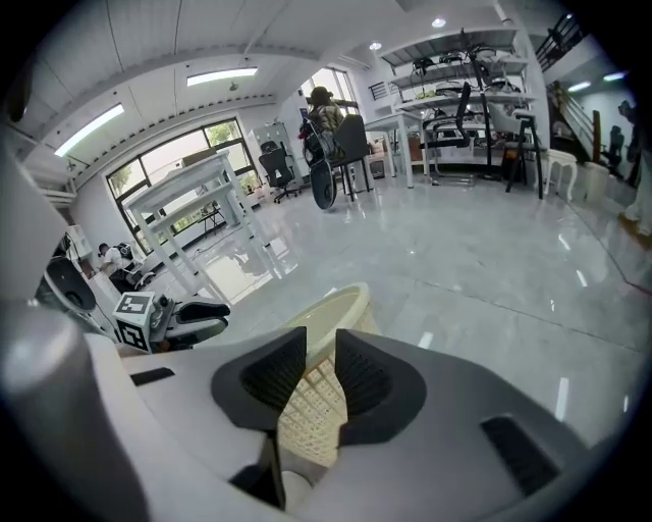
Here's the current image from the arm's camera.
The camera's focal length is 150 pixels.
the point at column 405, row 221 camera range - 35.2 inches.
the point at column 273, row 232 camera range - 60.0 inches.
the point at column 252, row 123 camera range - 125.7 inches.
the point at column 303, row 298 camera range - 24.9 inches.
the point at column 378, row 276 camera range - 23.5 inches.
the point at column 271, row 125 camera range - 122.9 inches.
